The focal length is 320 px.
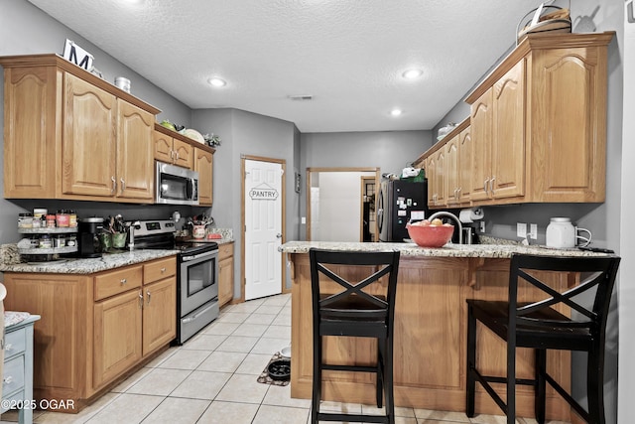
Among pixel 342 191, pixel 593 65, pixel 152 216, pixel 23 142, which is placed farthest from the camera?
pixel 342 191

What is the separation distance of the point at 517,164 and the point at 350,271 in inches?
47.3

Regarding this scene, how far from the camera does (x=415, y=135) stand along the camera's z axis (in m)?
5.54

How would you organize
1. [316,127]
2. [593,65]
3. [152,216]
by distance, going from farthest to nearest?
1. [316,127]
2. [152,216]
3. [593,65]

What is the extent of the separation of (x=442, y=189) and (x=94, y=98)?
138 inches

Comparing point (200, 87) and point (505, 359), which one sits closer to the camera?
point (505, 359)

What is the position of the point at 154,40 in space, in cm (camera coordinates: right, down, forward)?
(-138, -145, 274)

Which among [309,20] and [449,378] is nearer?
[449,378]

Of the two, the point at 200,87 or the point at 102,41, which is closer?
the point at 102,41

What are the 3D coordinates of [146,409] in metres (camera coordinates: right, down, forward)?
(-1.08, 1.25, 2.05)

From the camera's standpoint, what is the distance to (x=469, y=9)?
2.31 m

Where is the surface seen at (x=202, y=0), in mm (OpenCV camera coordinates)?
(-795, -1466, 2250)

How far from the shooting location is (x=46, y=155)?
2.09 metres

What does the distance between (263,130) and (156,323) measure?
3044mm

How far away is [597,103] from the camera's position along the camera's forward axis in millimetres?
1775

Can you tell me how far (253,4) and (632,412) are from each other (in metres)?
3.19

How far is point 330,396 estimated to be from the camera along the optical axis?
212 centimetres

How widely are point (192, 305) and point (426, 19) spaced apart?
127 inches

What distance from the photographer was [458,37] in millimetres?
2666

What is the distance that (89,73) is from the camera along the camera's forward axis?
89.5 inches

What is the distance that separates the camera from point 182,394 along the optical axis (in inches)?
87.4

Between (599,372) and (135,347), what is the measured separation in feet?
9.25

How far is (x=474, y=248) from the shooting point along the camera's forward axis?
196cm
